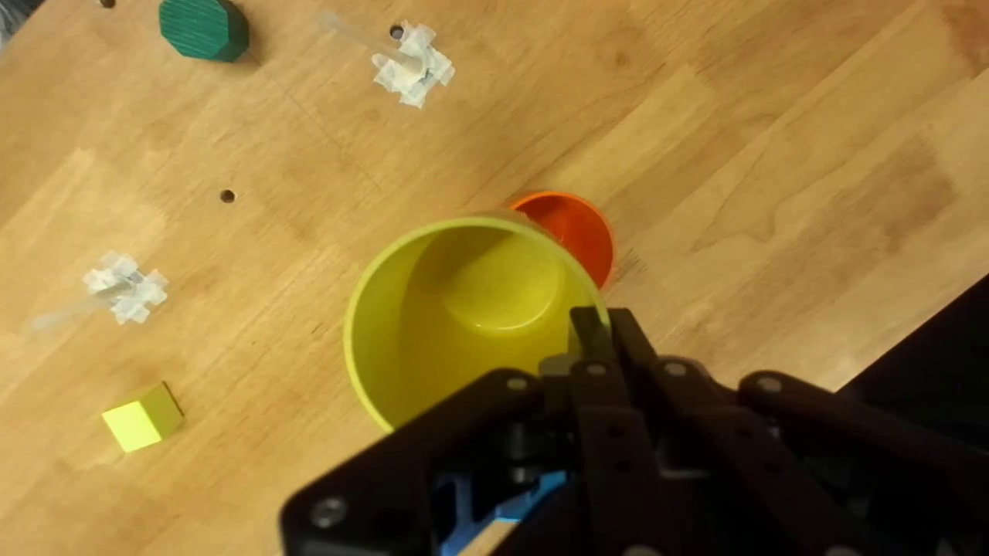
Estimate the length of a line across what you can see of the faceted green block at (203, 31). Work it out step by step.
True span: about 5.0 cm
Edge pixels: (160, 31), (249, 31)
Span in pixels = 249 - 160 = 89 px
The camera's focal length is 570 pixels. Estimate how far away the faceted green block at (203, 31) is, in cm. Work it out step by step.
Distance = focal length * true span / span in pixels = 570 * 5.0 / 89 = 32.0 cm
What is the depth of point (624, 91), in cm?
39.3
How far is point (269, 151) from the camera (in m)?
0.38
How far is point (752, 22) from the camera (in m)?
0.39
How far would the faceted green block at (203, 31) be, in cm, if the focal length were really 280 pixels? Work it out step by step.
Distance = focal length * true span / span in pixels = 280 * 5.0 / 89 = 15.7 cm
